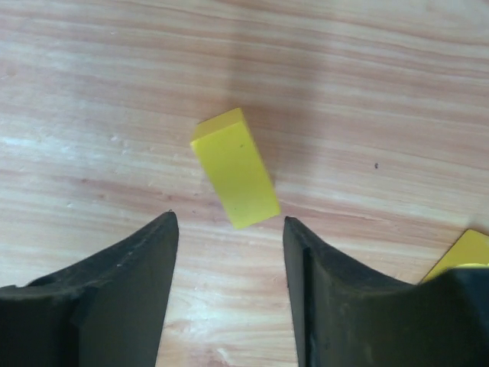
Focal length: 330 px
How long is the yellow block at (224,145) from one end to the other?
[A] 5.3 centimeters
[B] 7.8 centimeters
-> A
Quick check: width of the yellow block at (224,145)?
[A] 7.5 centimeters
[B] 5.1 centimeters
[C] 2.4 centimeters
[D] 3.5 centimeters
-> C
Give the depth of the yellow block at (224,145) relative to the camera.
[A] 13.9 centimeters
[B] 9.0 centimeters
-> A
